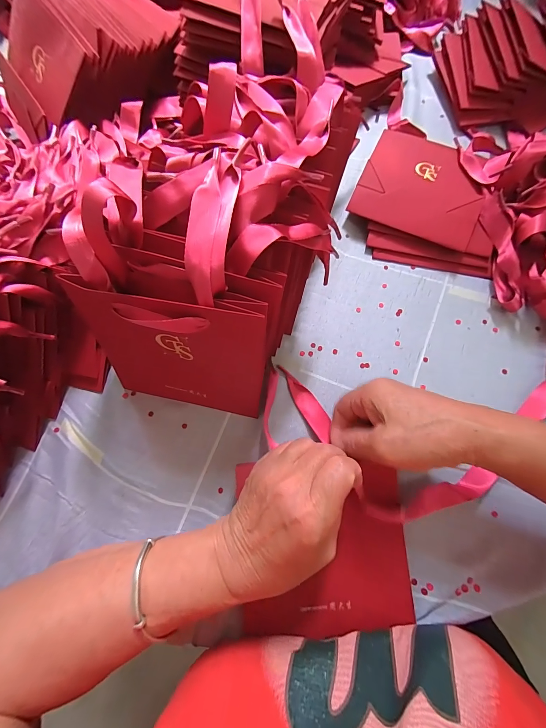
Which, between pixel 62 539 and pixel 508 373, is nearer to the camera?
pixel 62 539

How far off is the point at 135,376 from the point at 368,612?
281mm

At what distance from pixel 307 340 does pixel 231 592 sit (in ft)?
0.732

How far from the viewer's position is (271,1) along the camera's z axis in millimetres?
269

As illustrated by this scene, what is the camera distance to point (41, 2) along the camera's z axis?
32.5 cm

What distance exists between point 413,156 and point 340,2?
16.6 cm

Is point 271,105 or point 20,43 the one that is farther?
point 20,43

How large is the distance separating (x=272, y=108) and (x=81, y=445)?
1.146 ft

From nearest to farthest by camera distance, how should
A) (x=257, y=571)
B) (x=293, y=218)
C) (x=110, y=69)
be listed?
(x=257, y=571) < (x=293, y=218) < (x=110, y=69)

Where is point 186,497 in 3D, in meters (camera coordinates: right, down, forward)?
(-0.079, 0.122, 0.270)

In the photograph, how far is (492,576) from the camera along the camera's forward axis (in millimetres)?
251

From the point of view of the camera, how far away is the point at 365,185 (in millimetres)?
346

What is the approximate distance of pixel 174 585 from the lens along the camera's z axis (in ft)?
0.644

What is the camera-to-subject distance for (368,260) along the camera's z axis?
1.150ft

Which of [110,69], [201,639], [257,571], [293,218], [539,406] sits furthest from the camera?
[110,69]

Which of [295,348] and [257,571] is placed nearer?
[257,571]

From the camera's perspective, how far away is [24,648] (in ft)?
0.599

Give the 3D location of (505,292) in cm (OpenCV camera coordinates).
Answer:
(25.3, -7.8, 32.2)

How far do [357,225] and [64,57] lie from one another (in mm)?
364

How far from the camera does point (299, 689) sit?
0.189 meters

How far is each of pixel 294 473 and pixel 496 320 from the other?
289 mm

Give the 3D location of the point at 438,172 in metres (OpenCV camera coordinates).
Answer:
(0.200, -0.231, 0.357)

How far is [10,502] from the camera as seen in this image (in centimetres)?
26.8
